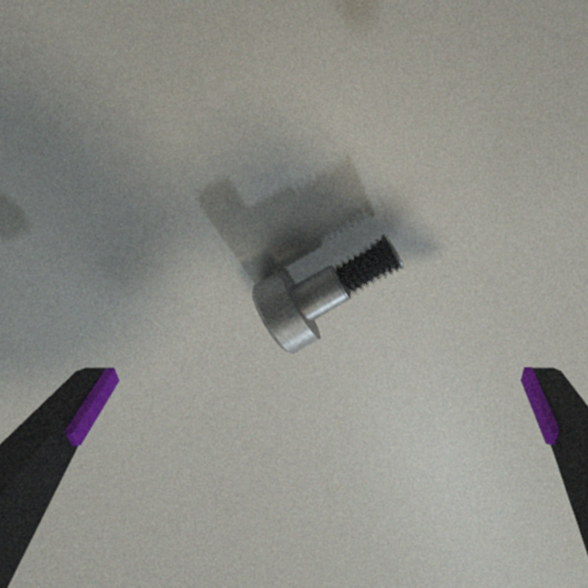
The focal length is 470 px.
Q1. Looking down from my wrist, is point <57, 311> off to my left?
A1. yes

Q2. Should you shift left or right to be lined up with point <252, 326>?
A2. left

Q3. distance gripper fingertips→the bolt? (in centimeters) Number only.
A3. 2.3

Q4. Checking alignment with point <546, 365>: does the arm go left or right?
A4. right

Q5. Distance of point <57, 311> from the lens? (in centimeters) Number only.
A5. 12.8

Q6. What forward distance along the gripper's axis separates the fingertips from point <252, 326>? (in centimeters) Number only.
A6. 3.1

Q7. Would a 3cm advance of the TCP along its approach vector fall short of point <546, 365>?
A7. yes

